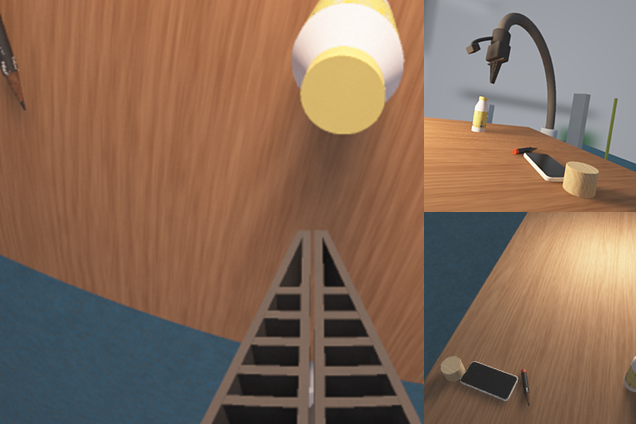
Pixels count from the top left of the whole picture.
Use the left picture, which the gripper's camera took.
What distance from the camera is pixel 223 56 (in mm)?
289

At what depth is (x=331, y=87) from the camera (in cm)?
15.1

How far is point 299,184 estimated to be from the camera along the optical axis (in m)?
0.33

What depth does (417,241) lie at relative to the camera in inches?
12.86

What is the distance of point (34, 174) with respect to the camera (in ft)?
1.33

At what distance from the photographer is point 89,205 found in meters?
0.41

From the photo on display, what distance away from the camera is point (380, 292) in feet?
1.20

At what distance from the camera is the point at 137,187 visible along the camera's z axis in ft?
1.23
